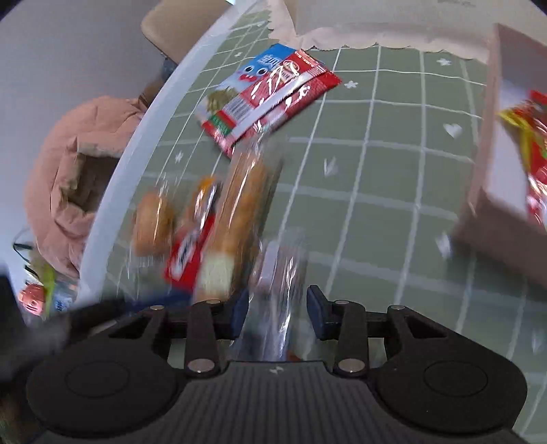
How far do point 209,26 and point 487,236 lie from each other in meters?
1.05

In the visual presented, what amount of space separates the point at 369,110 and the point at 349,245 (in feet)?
0.39

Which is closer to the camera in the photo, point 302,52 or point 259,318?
point 259,318

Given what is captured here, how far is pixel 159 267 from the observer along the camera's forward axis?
23.9 centimetres

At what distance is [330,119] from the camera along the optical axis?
204mm

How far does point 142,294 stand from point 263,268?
0.16 meters

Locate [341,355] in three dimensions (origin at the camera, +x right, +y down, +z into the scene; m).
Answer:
(0.018, 0.034, 0.061)

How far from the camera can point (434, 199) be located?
14.8cm

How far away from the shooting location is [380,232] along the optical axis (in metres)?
0.16

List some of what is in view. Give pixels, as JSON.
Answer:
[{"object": "clear-wrapped snack", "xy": [283, 273]}]

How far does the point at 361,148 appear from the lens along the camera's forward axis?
0.18 meters

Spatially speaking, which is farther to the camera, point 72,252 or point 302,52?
point 72,252

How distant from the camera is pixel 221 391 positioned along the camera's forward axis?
0.05m

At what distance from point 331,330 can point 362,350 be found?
0.03 meters

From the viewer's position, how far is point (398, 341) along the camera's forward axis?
66 mm

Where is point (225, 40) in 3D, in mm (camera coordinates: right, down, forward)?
(-92, -344, 360)

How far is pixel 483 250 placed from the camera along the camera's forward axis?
0.12 m
